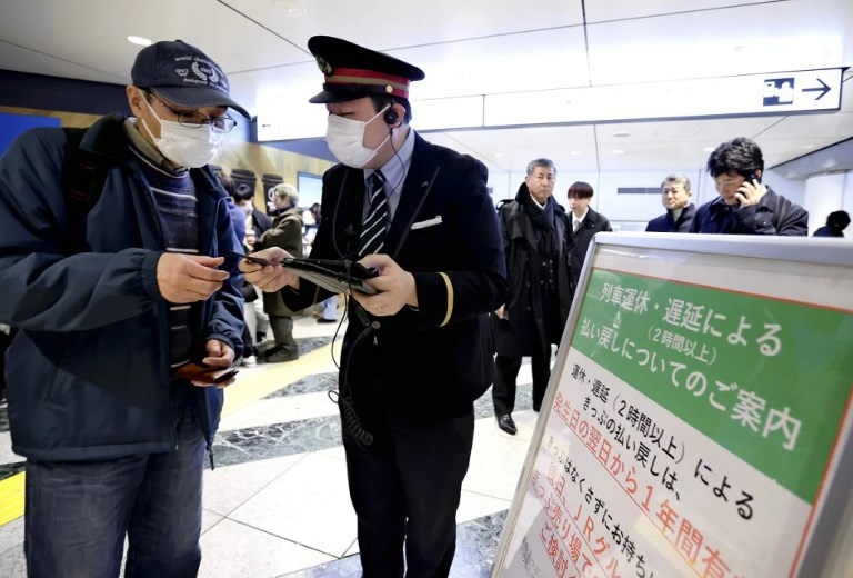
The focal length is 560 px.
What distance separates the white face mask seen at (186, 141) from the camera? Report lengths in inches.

45.6

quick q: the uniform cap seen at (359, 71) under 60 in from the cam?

Yep

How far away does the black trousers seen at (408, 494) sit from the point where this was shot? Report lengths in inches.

46.9

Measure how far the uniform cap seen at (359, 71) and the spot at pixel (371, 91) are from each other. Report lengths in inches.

1.8

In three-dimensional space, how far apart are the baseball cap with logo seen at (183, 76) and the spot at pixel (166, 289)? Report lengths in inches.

18.0

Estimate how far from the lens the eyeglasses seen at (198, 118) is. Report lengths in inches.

46.5

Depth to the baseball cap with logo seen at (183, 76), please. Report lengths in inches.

44.2

